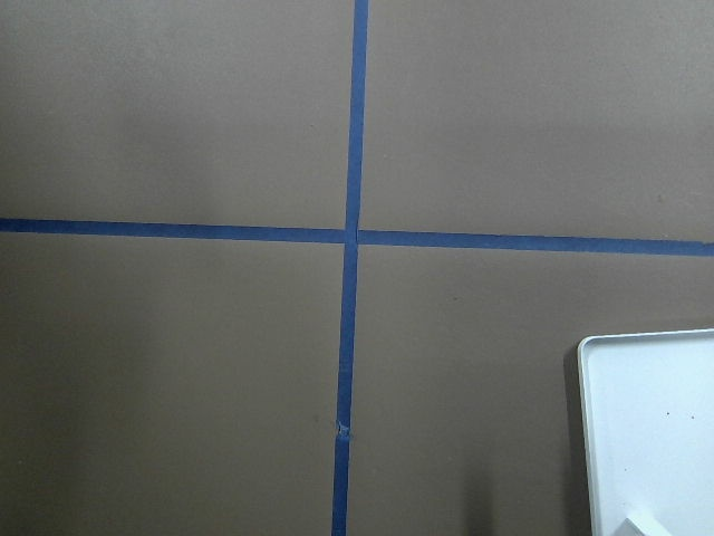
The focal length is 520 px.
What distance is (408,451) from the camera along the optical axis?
34.7 centimetres

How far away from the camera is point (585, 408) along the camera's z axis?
0.335 m

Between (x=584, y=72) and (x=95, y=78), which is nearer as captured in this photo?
(x=584, y=72)

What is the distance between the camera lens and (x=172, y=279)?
36.8 centimetres

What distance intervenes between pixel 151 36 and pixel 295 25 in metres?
0.107

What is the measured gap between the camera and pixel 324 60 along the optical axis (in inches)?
14.46

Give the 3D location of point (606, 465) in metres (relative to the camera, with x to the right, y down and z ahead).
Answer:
(0.161, 0.126, 0.335)

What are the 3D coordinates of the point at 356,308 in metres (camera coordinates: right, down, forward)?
(-0.001, 0.026, 0.356)

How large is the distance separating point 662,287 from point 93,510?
416 millimetres

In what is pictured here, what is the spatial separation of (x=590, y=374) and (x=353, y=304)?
0.534 ft

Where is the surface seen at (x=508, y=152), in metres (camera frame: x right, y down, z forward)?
(0.102, -0.081, 0.353)

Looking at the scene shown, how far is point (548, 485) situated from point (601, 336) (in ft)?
0.338

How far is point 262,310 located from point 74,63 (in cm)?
23.3

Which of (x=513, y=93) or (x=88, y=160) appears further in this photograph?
(x=88, y=160)

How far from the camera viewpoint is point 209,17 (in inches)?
14.83

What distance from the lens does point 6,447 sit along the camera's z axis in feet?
1.213

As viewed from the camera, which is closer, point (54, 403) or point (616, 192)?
point (616, 192)

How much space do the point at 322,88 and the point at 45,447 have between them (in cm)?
32.2

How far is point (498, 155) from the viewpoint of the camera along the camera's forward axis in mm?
353

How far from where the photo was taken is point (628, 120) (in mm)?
347

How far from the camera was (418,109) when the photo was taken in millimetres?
360
